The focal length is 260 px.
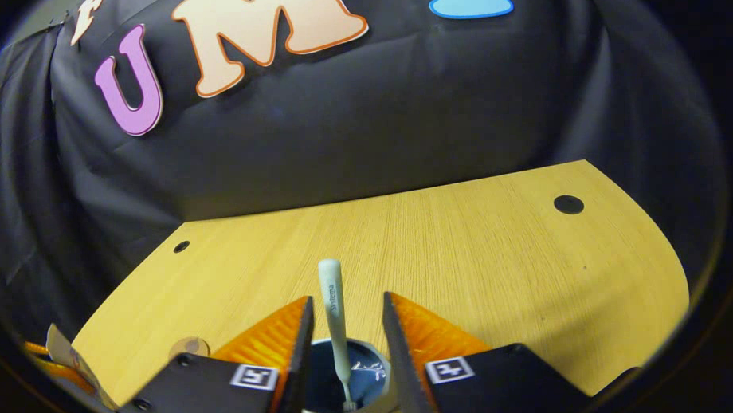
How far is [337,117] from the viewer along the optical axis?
442 mm

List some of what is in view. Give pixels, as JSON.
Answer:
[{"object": "upright toothbrush", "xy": [332, 320]}]

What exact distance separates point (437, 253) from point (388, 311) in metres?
0.223

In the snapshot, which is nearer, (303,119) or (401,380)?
(401,380)

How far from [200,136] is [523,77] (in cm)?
68.2

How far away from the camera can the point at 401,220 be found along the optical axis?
42.8cm

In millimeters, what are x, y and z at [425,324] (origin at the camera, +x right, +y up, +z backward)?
(30, -65, -111)

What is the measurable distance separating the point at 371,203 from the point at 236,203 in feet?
1.118

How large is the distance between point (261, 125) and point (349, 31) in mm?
272

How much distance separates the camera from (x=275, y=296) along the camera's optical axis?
334 mm

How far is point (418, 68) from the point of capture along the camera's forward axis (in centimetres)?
37.3

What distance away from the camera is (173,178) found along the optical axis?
0.495 meters

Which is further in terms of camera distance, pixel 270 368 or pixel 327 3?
pixel 327 3

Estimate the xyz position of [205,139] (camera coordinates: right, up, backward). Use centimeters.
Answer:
(-35.3, 16.4, -46.2)

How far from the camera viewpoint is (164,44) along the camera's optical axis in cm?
29.7

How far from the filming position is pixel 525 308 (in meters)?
0.217

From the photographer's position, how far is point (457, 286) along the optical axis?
0.278m

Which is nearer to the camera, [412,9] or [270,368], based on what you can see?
[270,368]
